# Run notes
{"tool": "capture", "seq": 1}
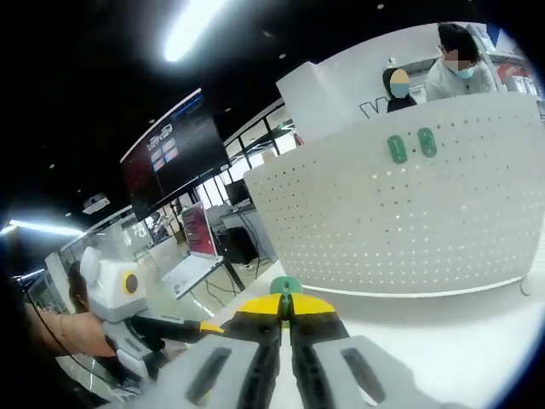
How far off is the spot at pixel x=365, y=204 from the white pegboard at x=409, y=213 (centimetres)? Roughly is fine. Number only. 8
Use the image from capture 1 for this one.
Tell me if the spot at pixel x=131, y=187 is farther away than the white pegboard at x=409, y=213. yes
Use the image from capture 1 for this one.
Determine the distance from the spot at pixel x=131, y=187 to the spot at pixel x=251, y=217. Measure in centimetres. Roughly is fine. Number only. 202
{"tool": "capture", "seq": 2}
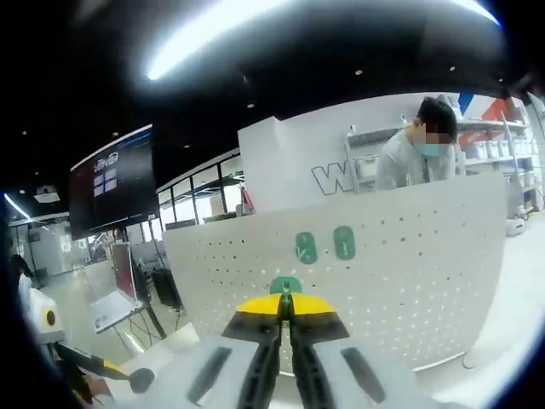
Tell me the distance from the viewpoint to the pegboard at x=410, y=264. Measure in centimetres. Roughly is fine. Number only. 19
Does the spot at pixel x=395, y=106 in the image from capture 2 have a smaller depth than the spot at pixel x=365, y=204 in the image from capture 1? no
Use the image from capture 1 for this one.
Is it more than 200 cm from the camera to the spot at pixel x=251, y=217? yes
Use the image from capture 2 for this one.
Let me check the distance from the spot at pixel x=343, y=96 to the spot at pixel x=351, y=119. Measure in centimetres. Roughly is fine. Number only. 40
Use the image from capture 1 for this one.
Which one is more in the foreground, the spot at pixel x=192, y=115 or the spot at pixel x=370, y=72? spot at pixel x=192, y=115
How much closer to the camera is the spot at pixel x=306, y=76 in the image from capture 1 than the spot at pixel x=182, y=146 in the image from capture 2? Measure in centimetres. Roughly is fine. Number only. 84
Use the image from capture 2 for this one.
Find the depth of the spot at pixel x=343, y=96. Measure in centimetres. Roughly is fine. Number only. 230
